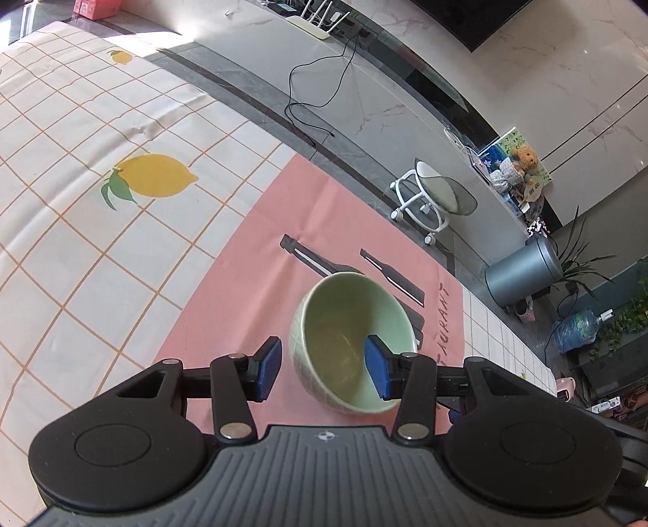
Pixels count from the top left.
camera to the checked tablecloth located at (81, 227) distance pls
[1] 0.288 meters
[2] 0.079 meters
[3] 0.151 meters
3

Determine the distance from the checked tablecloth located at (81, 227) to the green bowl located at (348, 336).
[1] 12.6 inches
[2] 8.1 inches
2

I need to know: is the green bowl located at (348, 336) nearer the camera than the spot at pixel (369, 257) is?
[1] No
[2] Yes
2

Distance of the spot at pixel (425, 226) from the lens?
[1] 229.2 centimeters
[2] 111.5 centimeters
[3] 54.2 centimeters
2

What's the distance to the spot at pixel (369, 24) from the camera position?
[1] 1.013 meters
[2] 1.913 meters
1

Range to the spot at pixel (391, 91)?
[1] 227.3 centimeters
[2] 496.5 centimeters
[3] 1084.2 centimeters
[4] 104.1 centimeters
4

